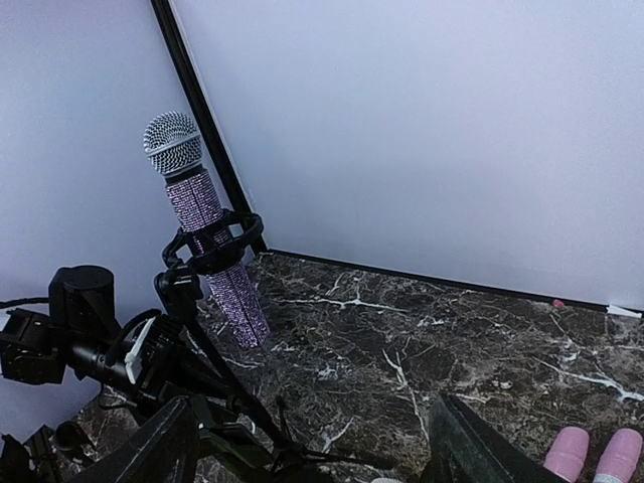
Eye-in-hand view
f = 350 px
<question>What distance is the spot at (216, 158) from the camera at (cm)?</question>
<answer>Roughly 81.2 centimeters</answer>
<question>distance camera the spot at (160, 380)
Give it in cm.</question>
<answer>Roughly 28.8 centimeters</answer>
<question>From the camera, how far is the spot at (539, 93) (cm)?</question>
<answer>Roughly 34.5 centimeters</answer>
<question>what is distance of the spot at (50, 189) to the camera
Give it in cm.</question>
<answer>Roughly 53.8 centimeters</answer>
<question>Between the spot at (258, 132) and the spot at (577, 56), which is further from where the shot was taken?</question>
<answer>The spot at (258, 132)</answer>
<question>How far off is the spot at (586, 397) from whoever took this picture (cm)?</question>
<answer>Roughly 30.6 centimeters</answer>
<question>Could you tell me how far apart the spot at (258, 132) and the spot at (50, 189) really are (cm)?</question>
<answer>Roughly 45.2 centimeters</answer>
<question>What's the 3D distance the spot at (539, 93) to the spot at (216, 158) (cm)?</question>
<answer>Roughly 70.3 centimeters</answer>
